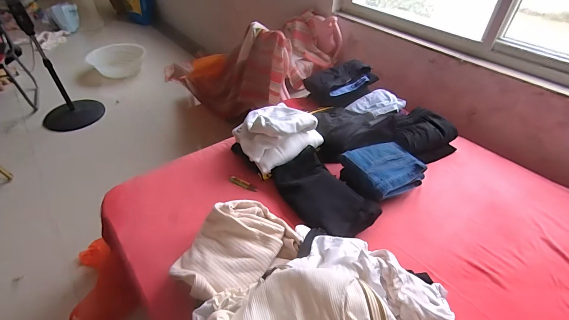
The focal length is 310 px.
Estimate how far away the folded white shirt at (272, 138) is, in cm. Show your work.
Edge pixels: (243, 152), (313, 114)
Real span ≈ 29.8 cm
Span in pixels = √((313 − 243)² + (152 − 114)²) = 80 px
Depth = focal length × real span / span in pixels = 310 × 29.8 / 80 = 115.5 cm
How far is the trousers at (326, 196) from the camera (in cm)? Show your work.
Edge pixels: (284, 163), (361, 231)
Real span ≈ 34.5 cm
Span in pixels = √((361 − 284)² + (231 − 163)²) = 103 px
Depth = focal length × real span / span in pixels = 310 × 34.5 / 103 = 103.8 cm
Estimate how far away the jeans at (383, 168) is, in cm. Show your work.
Edge pixels: (343, 181), (422, 161)
Real span ≈ 29.1 cm
Span in pixels = √((422 − 343)² + (181 − 161)²) = 81 px
Depth = focal length × real span / span in pixels = 310 × 29.1 / 81 = 111.4 cm
